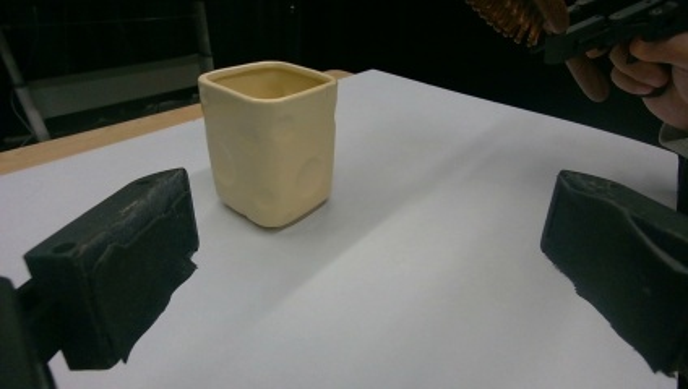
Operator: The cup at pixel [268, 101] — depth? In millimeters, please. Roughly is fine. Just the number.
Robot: 220
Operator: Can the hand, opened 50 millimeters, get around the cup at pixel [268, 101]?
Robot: Nope
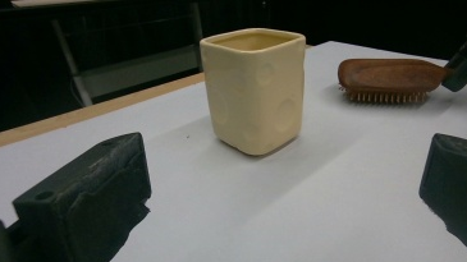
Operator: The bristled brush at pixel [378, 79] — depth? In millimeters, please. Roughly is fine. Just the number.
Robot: 371
